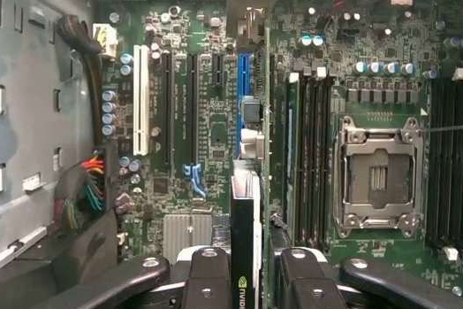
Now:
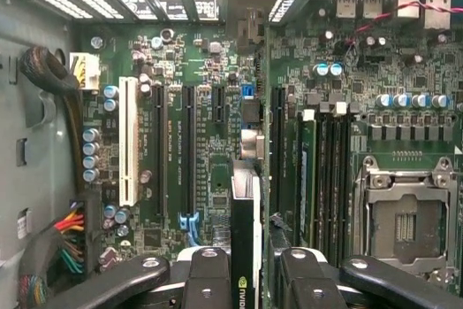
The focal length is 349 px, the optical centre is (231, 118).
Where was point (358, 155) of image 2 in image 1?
[337, 115]
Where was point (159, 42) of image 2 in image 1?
[167, 18]
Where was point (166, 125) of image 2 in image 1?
[173, 88]
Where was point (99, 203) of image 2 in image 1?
[115, 154]
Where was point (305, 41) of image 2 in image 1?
[292, 17]
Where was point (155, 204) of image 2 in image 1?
[163, 155]
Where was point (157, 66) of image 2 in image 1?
[166, 38]
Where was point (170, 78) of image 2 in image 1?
[177, 48]
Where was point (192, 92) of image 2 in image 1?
[195, 59]
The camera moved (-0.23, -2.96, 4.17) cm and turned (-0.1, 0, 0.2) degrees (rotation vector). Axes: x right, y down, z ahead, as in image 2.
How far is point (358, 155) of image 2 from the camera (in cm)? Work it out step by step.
Match in image 1: (337, 115)
Lens distortion: small
Without the rotation = (337, 115) rotated by (0.1, 0, -0.2) degrees = (337, 114)
Shift in y = 114 − 155 = -41 px
Pixels from centre = 114 − 118 = -4 px
Depth = (focal length × move down − pixels from centre × move ahead) ÷ shift = (349 × (-2.96) − (-4) × 4.17) ÷ (-41) = (-1033.04 − (-16.68)) ÷ (-41) = -1016.36 ÷ (-41) = 24.8 cm
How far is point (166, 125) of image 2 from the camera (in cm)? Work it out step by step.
Match in image 1: (173, 88)
Lens distortion: small
Without the rotation = (173, 88) rotated by (0.1, 0, -0.2) degrees = (173, 88)
Shift in y = 88 − 125 = -37 px
Pixels from centre = 88 − 118 = -30 px
Depth = (focal length × move down − pixels from centre × move ahead) ÷ shift = (349 × (-2.96) − (-30) × 4.17) ÷ (-37) = (-1033.04 − (-125.1)) ÷ (-37) = -907.94 ÷ (-37) = 24.5 cm
